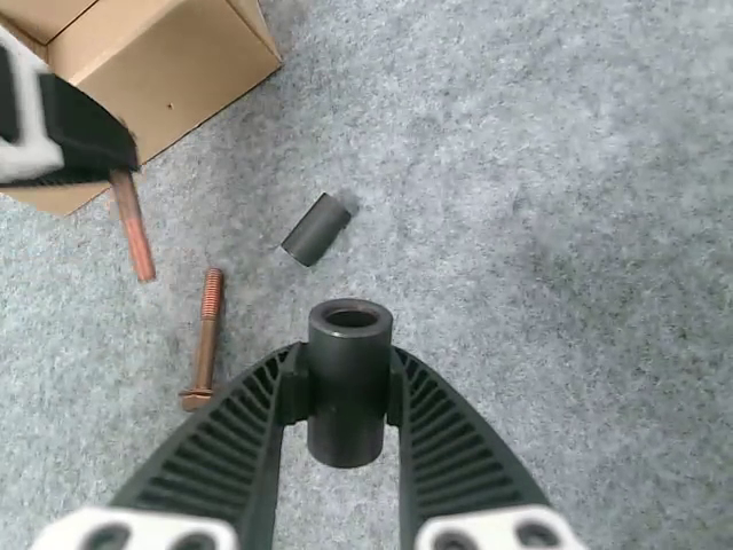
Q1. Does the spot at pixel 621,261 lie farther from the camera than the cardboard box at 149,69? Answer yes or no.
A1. no

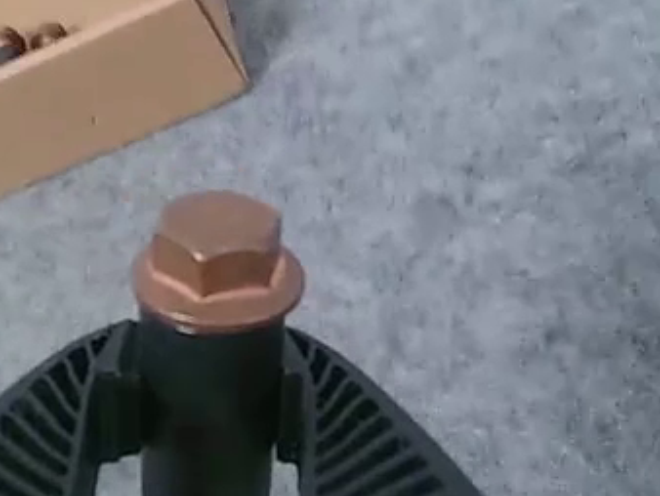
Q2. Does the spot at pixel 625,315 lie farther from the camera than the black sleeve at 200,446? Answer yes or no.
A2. yes

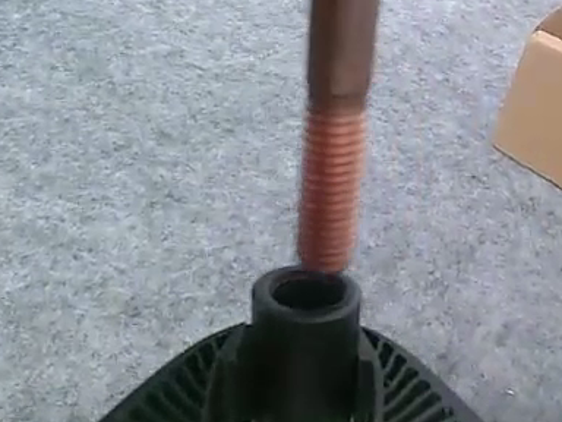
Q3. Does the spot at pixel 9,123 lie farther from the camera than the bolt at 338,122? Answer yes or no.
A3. yes

